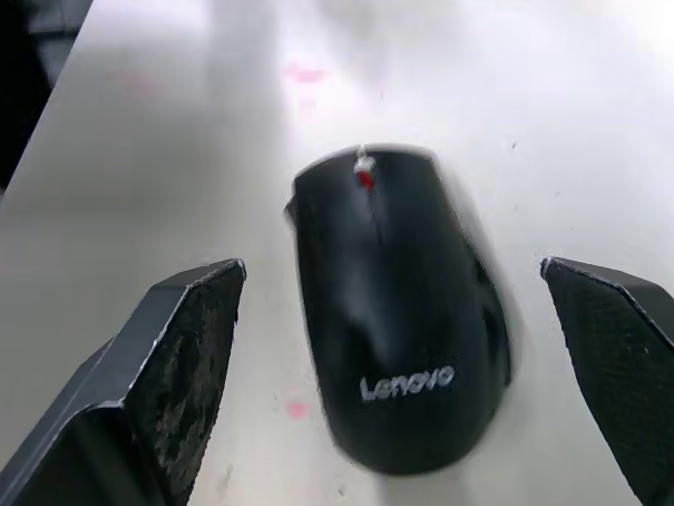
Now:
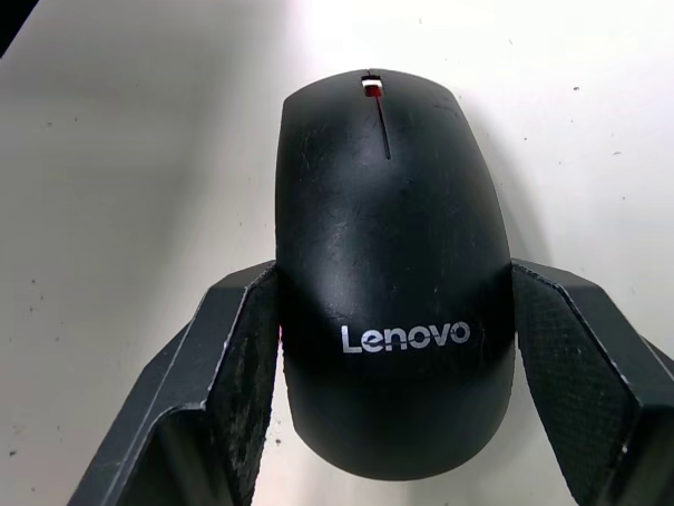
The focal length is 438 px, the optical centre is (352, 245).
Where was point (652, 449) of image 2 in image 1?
on the gripper
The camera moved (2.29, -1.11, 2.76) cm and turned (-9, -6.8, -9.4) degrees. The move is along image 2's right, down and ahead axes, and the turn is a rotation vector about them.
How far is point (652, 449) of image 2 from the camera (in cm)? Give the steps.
Match in image 1: it moves with the camera, so can't triangulate
Estimated depth ≈ 5.6 cm
